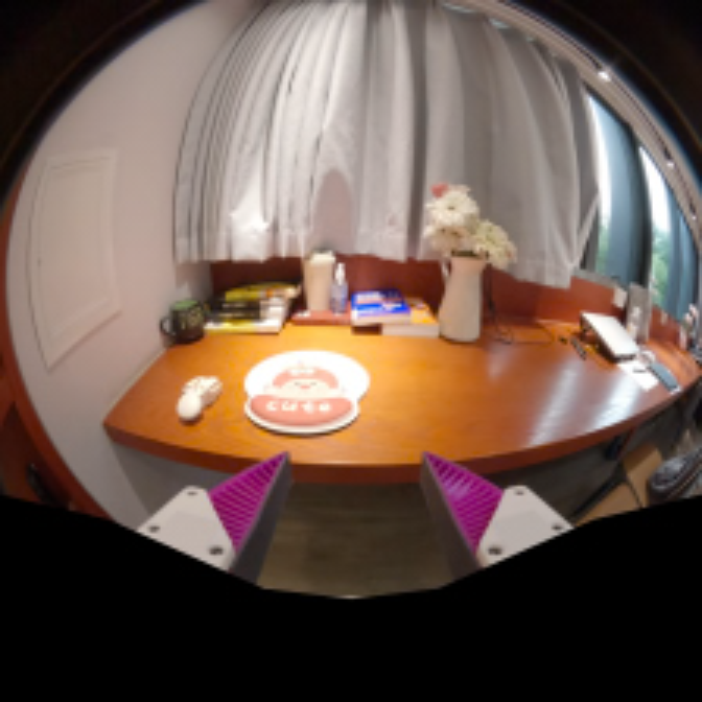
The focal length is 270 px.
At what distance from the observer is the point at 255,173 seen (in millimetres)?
532

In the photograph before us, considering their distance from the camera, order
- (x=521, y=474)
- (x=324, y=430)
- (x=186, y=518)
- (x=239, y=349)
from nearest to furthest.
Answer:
(x=186, y=518)
(x=324, y=430)
(x=239, y=349)
(x=521, y=474)

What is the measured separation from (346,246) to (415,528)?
109.4 centimetres

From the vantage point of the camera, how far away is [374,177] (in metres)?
0.668

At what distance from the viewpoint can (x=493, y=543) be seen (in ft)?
0.203

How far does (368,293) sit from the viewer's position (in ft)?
2.732

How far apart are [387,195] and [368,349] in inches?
15.29

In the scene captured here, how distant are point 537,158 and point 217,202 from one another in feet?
2.939

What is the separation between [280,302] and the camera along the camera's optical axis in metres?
0.694

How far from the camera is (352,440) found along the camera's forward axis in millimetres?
378

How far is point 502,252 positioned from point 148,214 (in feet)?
2.666

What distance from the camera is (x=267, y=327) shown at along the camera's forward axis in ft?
2.180

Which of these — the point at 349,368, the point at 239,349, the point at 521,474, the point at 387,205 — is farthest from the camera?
the point at 521,474

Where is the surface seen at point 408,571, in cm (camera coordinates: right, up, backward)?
(21.8, -84.3, -76.0)

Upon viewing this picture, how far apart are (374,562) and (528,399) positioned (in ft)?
2.746

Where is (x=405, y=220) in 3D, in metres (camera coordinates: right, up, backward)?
(0.131, 0.312, -0.602)

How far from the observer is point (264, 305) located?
0.689 m

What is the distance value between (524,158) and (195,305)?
1005 millimetres

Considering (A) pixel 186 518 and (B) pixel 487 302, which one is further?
(B) pixel 487 302

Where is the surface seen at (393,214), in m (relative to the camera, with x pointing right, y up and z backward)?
(0.102, 0.331, -0.608)

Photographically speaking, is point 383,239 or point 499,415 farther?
point 383,239

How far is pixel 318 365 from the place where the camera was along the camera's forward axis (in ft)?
1.816
